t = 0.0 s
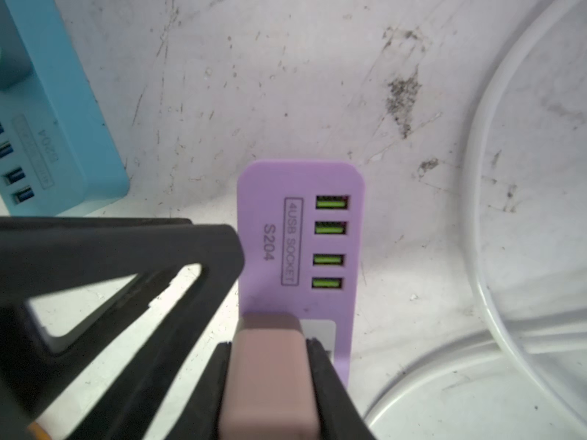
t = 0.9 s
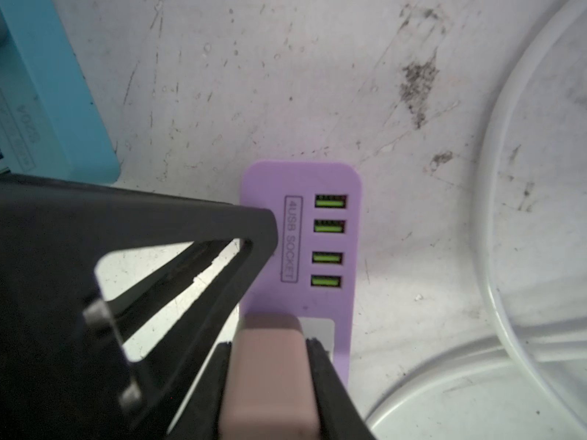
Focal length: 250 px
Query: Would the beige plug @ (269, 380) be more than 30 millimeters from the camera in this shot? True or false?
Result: true
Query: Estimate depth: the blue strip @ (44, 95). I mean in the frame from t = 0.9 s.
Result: roughly 93 millimeters
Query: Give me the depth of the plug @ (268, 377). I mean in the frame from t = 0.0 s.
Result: roughly 71 millimeters
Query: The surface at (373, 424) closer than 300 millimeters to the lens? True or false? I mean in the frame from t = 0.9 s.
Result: true
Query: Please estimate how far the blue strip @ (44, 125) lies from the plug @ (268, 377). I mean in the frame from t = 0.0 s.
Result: roughly 142 millimeters
